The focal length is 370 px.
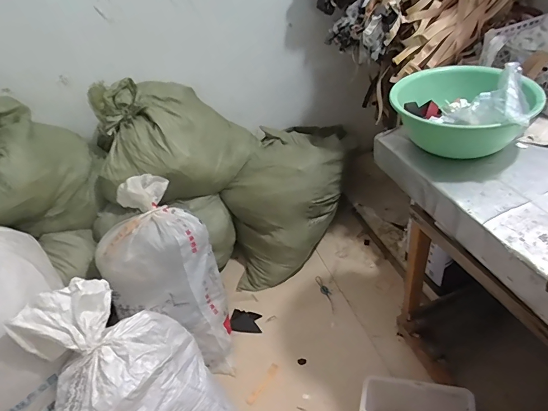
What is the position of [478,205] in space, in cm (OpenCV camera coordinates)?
(39.9, 0.0, 66.9)

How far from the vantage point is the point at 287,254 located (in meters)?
1.488

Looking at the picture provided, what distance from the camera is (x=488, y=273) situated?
0.681 meters

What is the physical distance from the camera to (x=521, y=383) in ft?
3.510

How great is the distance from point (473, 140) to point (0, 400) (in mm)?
1319

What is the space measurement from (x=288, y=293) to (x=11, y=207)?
957 millimetres

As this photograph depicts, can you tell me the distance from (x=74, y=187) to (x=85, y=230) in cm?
15.8

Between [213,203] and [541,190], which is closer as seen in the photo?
[541,190]

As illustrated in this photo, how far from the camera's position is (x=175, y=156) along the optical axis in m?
1.386

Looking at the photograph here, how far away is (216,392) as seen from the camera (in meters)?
1.128

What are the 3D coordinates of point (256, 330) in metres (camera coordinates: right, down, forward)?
(-0.058, 0.468, 1.380)

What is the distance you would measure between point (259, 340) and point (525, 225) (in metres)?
1.001

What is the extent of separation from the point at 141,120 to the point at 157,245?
19.31 inches

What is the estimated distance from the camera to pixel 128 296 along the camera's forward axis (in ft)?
4.063

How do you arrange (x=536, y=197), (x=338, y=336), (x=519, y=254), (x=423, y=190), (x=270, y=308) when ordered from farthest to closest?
(x=270, y=308), (x=338, y=336), (x=423, y=190), (x=536, y=197), (x=519, y=254)

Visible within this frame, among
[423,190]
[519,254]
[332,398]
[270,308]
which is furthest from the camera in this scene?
[270,308]

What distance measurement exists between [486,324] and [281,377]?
71.0 cm

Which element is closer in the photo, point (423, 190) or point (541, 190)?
point (541, 190)

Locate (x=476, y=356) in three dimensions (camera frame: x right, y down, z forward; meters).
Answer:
(0.691, 0.516, 1.159)

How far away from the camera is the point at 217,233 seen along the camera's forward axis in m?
1.539

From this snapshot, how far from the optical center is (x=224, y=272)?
1.613 meters

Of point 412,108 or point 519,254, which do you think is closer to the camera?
point 519,254

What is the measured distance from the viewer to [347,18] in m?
1.324
